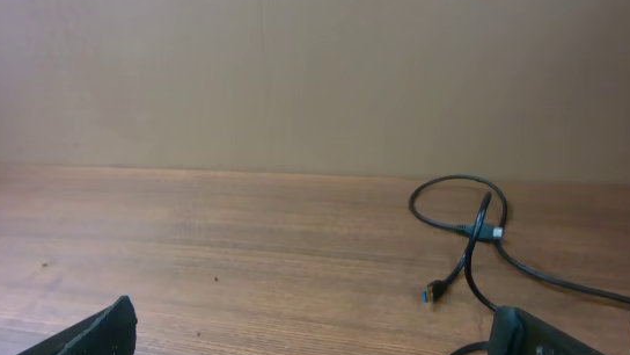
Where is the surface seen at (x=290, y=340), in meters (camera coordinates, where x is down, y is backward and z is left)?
(0.141, -0.322, 0.022)

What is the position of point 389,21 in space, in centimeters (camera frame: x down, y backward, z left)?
(-21.9, -53.0, -10.5)

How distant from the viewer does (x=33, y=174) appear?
28.01 inches

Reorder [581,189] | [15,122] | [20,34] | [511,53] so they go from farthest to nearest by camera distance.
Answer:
[15,122]
[20,34]
[581,189]
[511,53]

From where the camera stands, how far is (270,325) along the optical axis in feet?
1.111

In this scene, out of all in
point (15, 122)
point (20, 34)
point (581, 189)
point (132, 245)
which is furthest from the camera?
point (15, 122)

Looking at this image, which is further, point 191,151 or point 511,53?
point 191,151

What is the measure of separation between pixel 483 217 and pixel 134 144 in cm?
60.6

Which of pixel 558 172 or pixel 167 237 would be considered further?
pixel 558 172

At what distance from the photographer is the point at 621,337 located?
0.308 m

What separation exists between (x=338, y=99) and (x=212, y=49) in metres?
0.215

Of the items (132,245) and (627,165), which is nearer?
(132,245)

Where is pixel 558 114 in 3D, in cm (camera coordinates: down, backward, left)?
(-9.1, -53.8, -35.3)

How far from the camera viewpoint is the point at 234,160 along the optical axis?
26.62 inches

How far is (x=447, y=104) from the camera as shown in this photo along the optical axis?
1.849 ft

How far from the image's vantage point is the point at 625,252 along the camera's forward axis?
1.346 feet

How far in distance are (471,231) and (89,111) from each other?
674 mm

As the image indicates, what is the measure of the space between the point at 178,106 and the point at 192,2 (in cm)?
16.9

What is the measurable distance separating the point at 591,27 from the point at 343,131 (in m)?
0.360

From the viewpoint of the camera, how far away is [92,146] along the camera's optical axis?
0.722 meters

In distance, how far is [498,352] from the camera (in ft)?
0.305

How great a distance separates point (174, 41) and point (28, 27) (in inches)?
10.51

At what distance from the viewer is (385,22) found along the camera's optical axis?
1.746 feet
